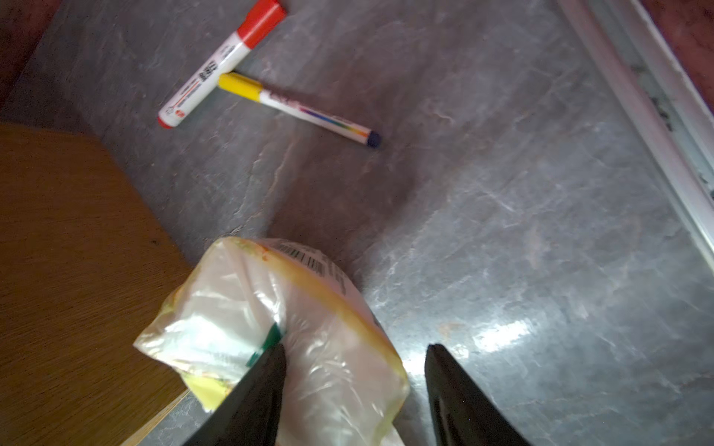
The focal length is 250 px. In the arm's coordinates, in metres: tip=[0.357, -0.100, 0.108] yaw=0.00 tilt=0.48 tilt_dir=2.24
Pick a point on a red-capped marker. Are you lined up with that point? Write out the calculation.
Red-capped marker: at (266, 14)
Where the gripper would land: (354, 361)
Error right in the picture ≈ -0.093 m
Error up in the picture ≈ 0.179 m
Picture right, in the arm's axes = (cos(yaw), sin(yaw)) = (cos(0.00), sin(0.00)) = (1.000, 0.000)
Picture up, in the arm's axes = (-sin(yaw), cos(yaw)) = (0.000, 1.000)
Move = error right × picture right + error up × picture up = -0.093 × (1.000, 0.000) + 0.179 × (0.000, 1.000) = (-0.093, 0.179) m
Goal = tip + move = (0.357, -0.100) + (-0.093, 0.179) = (0.264, 0.079) m
Length of the move = √((-0.093)² + 0.179²) = 0.202 m
Lined up (within 0.02 m)? 0.202 ≥ 0.02, so no
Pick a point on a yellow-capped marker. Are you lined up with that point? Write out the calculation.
Yellow-capped marker: at (241, 86)
Where the gripper would land: (354, 361)
Error right in the picture ≈ -0.120 m
Error up in the picture ≈ 0.138 m
Picture right, in the arm's axes = (cos(yaw), sin(yaw)) = (cos(0.00), sin(0.00)) = (1.000, 0.000)
Picture up, in the arm's axes = (-sin(yaw), cos(yaw)) = (0.000, 1.000)
Move = error right × picture right + error up × picture up = -0.120 × (1.000, 0.000) + 0.138 × (0.000, 1.000) = (-0.120, 0.138) m
Goal = tip + move = (0.357, -0.100) + (-0.120, 0.138) = (0.237, 0.038) m
Length of the move = √((-0.120)² + 0.138²) = 0.183 m
Lined up (within 0.02 m)? 0.183 ≥ 0.02, so no
